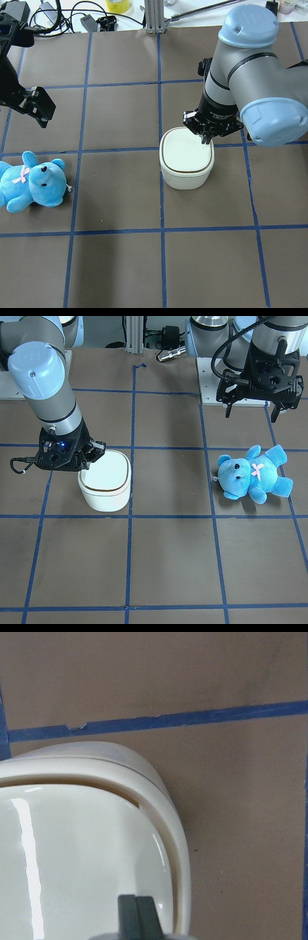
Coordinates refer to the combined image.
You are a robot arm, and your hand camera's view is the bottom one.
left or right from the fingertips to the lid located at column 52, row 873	left
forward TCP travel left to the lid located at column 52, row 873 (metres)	0.008
